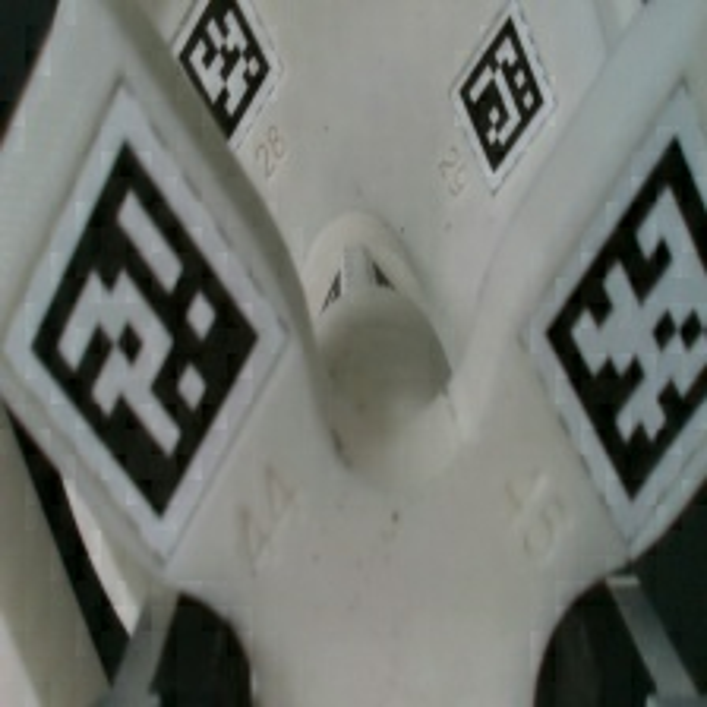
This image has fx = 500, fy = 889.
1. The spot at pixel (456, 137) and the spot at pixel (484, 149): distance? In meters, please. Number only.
0.010
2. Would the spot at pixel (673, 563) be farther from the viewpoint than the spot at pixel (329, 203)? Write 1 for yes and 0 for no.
1
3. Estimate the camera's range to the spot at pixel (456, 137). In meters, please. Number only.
0.159
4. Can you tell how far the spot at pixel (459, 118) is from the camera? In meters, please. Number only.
0.158
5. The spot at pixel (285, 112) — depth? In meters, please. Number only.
0.155
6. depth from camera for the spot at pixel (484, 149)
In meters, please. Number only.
0.160
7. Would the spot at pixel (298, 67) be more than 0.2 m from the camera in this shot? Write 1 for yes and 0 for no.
0
